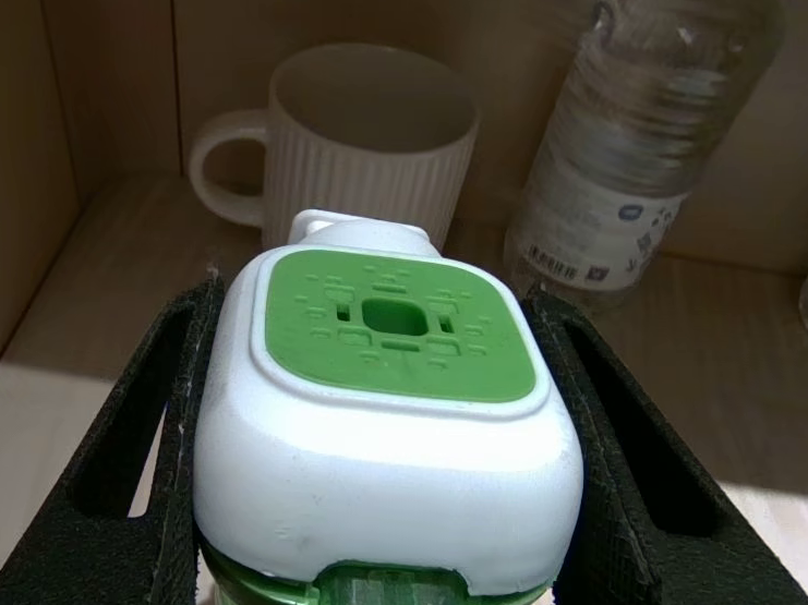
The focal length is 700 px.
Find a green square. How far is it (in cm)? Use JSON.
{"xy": [384, 324], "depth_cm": 9.9}
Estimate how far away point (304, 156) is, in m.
0.284
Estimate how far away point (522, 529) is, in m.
0.081
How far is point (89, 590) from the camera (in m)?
0.072
